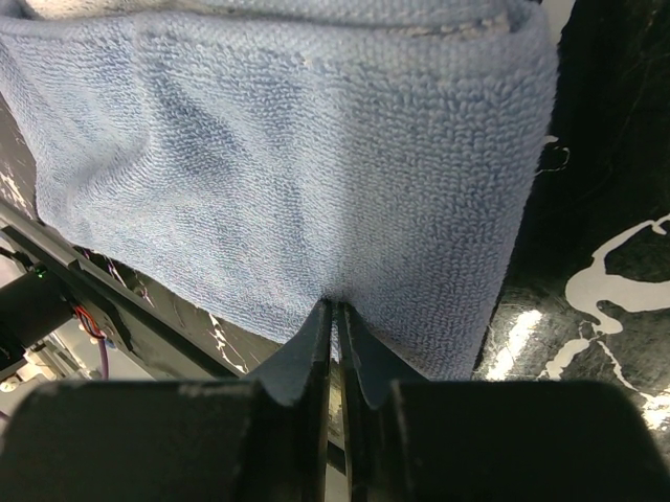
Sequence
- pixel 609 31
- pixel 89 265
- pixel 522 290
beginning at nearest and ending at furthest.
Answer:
1. pixel 609 31
2. pixel 522 290
3. pixel 89 265

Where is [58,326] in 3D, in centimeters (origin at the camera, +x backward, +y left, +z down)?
(-42.0, 29.1, 7.4)

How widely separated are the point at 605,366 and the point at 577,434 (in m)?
0.09

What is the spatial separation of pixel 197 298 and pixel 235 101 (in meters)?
0.11

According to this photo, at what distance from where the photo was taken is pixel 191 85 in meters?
0.10

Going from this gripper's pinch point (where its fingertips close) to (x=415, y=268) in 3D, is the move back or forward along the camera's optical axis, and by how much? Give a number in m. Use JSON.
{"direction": "back", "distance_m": 0.048}

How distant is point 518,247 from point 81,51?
0.13 meters

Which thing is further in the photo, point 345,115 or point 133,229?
point 133,229

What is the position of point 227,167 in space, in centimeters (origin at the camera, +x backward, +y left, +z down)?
(-12.1, 3.3, -2.6)

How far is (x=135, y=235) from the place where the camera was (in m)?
0.18

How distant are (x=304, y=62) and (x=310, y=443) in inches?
2.75

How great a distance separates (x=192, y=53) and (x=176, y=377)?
346 mm

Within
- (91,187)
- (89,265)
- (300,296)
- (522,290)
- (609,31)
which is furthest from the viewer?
(89,265)

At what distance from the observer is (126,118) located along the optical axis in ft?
0.42

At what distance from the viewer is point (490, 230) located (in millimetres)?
87

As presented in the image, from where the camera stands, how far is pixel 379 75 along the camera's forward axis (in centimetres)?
7.5

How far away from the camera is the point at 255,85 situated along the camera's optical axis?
93 millimetres

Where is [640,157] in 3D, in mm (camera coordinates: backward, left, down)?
(-73, -54, -18)

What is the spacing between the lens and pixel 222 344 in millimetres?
262

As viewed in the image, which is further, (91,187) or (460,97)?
(91,187)

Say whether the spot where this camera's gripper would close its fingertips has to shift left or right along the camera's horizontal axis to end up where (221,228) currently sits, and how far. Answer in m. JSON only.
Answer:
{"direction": "left", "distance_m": 0.039}

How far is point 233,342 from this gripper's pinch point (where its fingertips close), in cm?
12.3

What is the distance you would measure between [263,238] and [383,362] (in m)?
0.06

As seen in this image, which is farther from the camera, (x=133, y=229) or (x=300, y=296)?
(x=133, y=229)

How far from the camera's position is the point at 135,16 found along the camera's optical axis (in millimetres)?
101

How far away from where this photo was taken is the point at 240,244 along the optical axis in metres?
0.14

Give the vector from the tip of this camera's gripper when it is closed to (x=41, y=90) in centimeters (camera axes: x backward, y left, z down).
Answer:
(-0.2, 11.0, -8.1)
